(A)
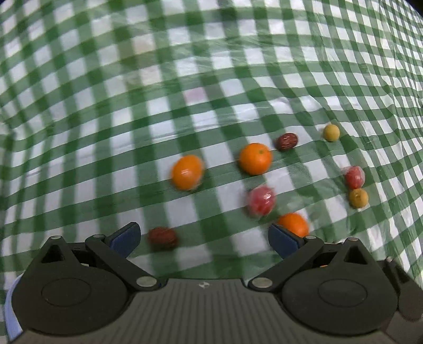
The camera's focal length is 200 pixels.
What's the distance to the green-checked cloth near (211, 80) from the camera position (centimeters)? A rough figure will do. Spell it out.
thirty centimetres
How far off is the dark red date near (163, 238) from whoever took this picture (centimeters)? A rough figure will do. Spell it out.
nineteen centimetres
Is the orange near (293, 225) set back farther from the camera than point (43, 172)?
no
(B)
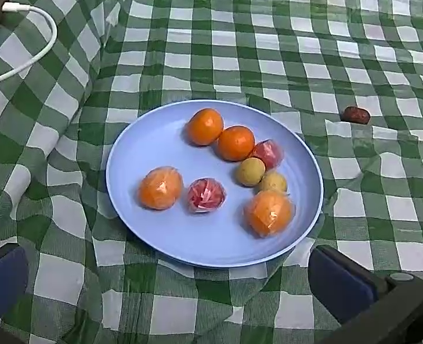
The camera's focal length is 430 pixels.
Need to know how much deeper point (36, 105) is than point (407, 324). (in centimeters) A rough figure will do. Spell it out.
twenty-five centimetres
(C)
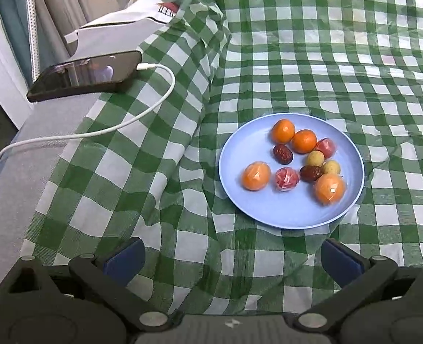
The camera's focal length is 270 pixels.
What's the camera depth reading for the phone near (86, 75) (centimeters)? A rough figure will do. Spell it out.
thirty centimetres
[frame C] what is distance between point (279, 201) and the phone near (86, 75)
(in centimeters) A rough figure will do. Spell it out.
thirty centimetres
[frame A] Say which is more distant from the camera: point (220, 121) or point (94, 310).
point (220, 121)
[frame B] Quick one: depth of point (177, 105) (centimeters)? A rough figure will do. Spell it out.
forty-four centimetres
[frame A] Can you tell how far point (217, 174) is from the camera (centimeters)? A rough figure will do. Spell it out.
twenty-three centimetres
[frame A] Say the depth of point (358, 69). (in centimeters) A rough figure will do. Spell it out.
twenty-eight centimetres
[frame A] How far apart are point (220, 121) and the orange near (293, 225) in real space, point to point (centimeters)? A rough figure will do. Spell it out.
seventeen centimetres
